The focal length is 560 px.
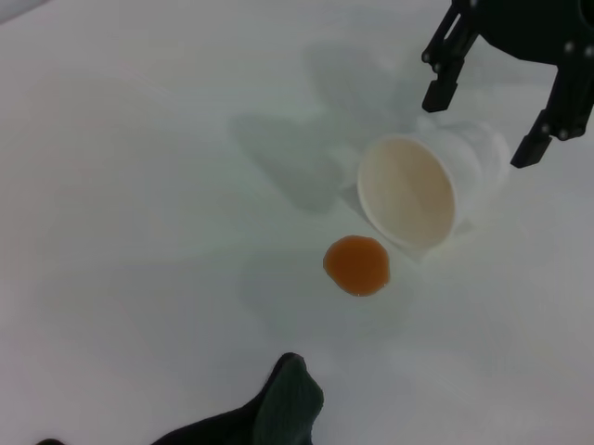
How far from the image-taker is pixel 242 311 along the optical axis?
1.031 feet

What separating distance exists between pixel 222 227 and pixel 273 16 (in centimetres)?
26.7

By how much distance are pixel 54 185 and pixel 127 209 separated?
5.0 cm

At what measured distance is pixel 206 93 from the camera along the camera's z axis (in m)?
0.442

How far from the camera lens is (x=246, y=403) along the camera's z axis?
10.98 inches

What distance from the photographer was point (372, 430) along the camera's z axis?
27.8cm

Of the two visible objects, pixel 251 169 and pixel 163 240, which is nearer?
pixel 163 240

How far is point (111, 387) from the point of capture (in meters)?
0.277

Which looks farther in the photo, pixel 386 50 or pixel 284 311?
pixel 386 50

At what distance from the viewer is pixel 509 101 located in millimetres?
483

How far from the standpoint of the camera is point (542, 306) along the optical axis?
34.3 centimetres

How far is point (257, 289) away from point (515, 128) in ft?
0.875

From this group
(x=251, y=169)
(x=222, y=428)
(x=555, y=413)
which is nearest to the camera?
(x=222, y=428)

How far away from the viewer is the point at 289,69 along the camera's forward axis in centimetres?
47.6

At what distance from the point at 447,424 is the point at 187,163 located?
0.755ft

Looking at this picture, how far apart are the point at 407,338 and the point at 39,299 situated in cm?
20.1

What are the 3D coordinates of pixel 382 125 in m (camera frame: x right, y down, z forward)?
(0.072, -0.078, 0.441)

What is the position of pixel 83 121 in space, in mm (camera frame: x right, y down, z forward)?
(-147, -73, 402)

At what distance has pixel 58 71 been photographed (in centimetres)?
43.8

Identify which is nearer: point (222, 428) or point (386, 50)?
point (222, 428)

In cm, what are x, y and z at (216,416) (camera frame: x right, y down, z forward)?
(-3.5, 9.1, 27.0)

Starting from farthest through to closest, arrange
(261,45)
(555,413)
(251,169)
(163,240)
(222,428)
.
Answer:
(261,45), (251,169), (163,240), (555,413), (222,428)

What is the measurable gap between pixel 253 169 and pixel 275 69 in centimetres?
12.3
